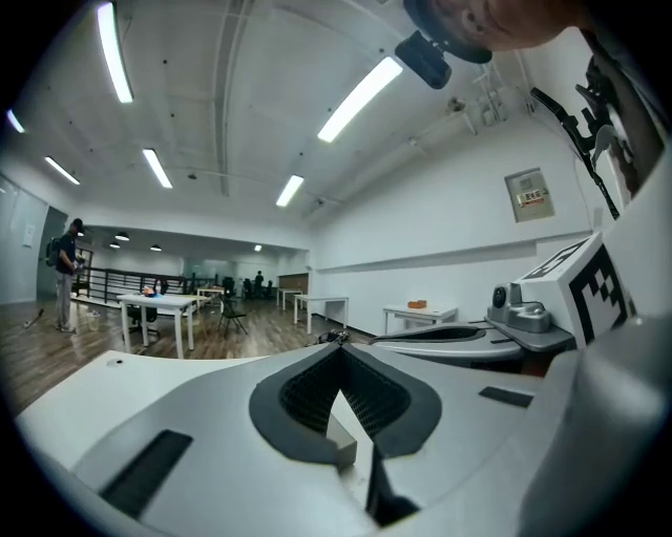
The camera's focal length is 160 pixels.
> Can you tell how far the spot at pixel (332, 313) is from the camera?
The depth is 403.0 cm.
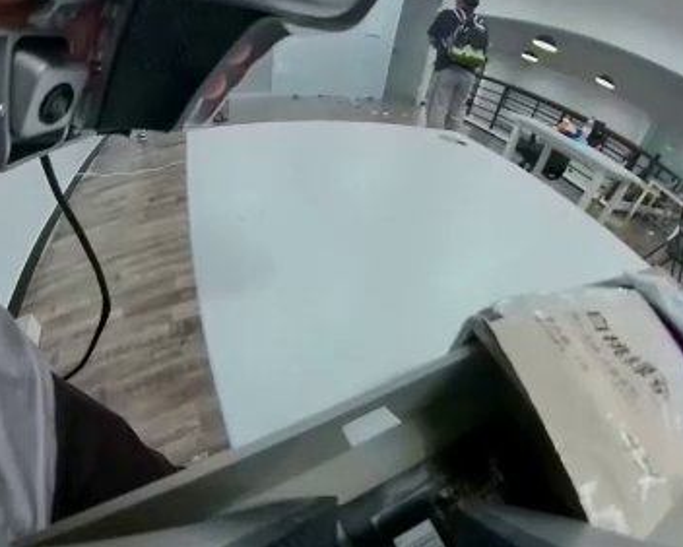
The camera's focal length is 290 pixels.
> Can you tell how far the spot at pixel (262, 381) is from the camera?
The depth is 14.2 cm.
